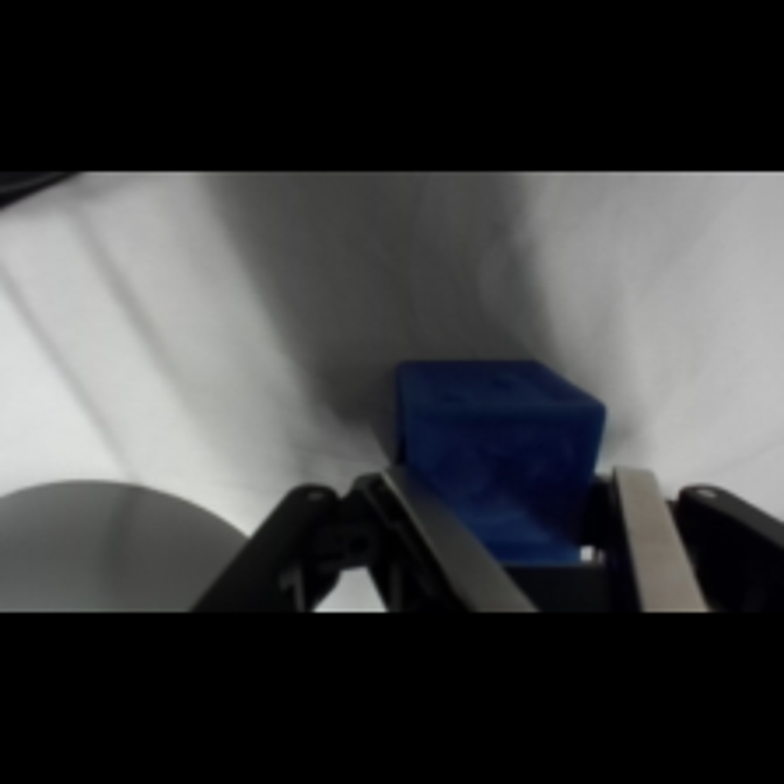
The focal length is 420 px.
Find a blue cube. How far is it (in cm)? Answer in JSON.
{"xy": [509, 446], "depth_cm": 11.6}
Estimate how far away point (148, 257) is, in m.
0.148
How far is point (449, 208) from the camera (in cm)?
14.7
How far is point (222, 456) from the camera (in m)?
0.172
